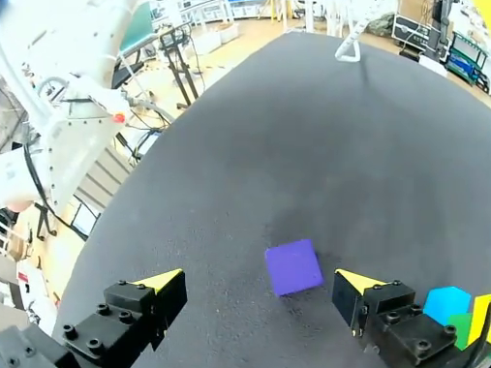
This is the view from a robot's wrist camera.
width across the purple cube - 3.0 centimetres
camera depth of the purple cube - 11.8 centimetres
